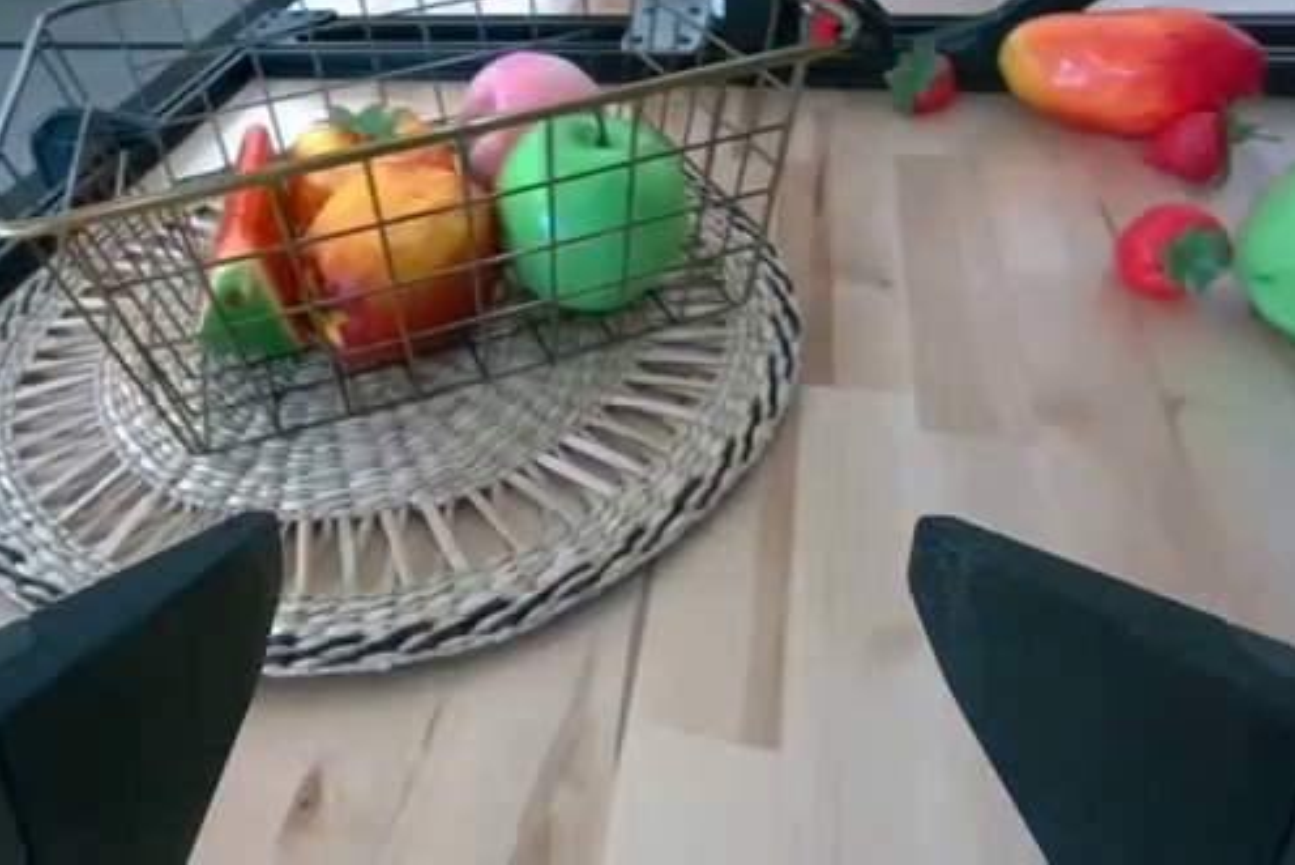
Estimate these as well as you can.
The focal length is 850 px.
### Given a maximum jaw aperture of 20 centimetres, is the pepper narrow enough to be grasped between the jaws?
Yes

### Assuming the camera doesn't move, which way should the pepper be pushed sideways so it sits in the horizontal centre of the image?
Left

